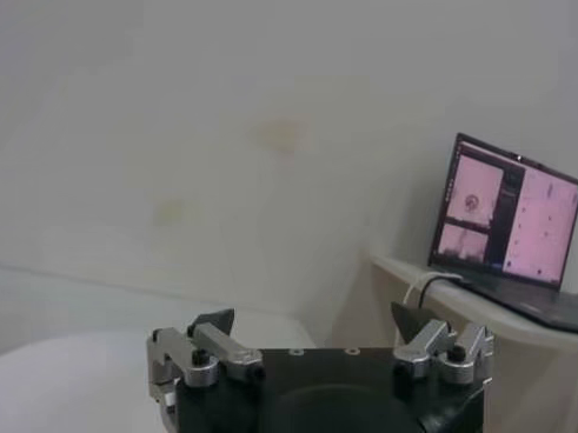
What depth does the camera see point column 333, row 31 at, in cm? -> It's roughly 70 cm from the lens.
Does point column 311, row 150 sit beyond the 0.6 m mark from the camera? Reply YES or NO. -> YES.
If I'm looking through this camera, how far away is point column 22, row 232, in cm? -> 63 cm or so.
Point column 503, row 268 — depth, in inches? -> Roughly 30 in.
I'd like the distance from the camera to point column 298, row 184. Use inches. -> It's roughly 28 in from the lens.
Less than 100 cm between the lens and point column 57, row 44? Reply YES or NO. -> YES.
